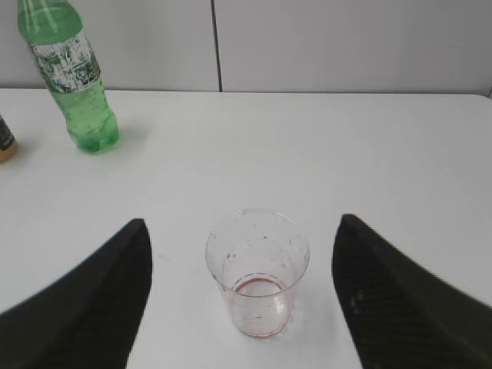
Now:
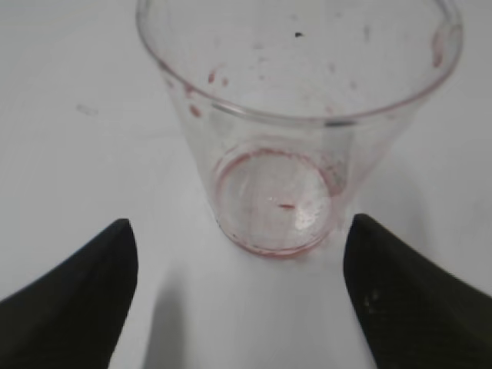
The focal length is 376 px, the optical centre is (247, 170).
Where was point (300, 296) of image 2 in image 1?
[270, 358]
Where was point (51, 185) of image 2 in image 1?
[151, 302]
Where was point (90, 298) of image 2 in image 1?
on the gripper
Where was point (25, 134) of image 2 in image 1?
hidden
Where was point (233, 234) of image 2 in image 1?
[239, 327]
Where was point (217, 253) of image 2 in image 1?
[232, 337]
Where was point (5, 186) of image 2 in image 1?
hidden
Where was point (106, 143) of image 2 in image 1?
[175, 278]
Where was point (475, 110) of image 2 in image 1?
hidden
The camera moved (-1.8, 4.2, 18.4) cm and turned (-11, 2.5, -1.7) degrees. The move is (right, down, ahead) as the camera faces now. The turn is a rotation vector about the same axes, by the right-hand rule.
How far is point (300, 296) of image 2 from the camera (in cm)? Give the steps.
Same point in image 1: (270, 358)
Lens distortion: small
With the camera's turn undone = (270, 358) rotated by (11, -2.5, 1.7) degrees = (248, 275)
Disparity in x = 248 - 300 = -52 px
Pixels from centre = 248 - 247 = 1 px
Depth = (focal length · move right - pixels from centre · move ahead) / disparity = (376 · (-1.8) - 1 · 18.4) / (-52) = (-676.8 - 18.4) / (-52) = -695.2 / (-52) = 13.4 cm
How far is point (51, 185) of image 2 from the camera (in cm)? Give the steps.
Same point in image 1: (151, 302)
Lens distortion: small
With the camera's turn undone = (151, 302) rotated by (11, -2.5, 1.7) degrees = (135, 223)
Disparity in x = 135 - 51 = 84 px
Pixels from centre = 135 - 247 = -112 px
Depth = (focal length · move right - pixels from centre · move ahead) / disparity = (376 · (-1.8) - (-112) · 18.4) / 84 = (-676.8 - (-2060.8)) / 84 = 1384 / 84 = 16.5 cm
